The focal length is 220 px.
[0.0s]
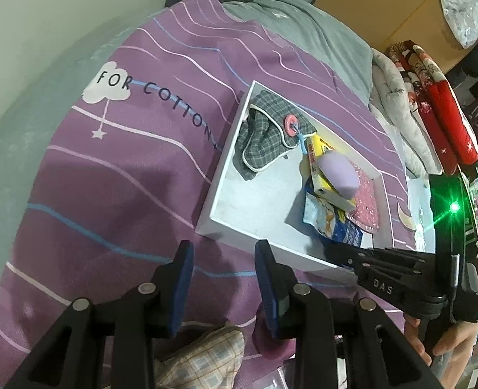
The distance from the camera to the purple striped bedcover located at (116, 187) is 12.5 cm.
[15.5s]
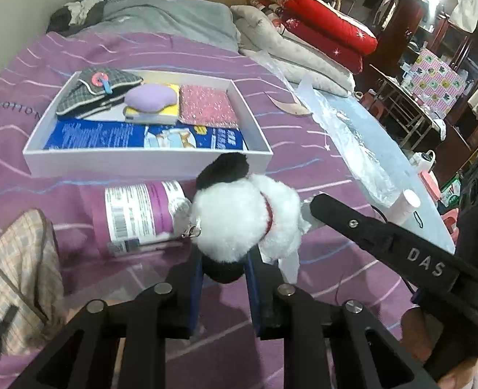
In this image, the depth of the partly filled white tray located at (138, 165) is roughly 19.6 cm.
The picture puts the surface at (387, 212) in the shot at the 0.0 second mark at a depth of 28.7 cm.
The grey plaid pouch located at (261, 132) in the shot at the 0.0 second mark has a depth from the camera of 22.1 cm.
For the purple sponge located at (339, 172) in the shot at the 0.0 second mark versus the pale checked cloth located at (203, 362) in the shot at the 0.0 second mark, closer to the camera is the pale checked cloth.
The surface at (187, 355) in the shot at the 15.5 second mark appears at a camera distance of 11.6 cm.
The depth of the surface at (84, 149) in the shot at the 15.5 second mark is 16.3 cm.
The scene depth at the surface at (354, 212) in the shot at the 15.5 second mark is 13.7 cm.
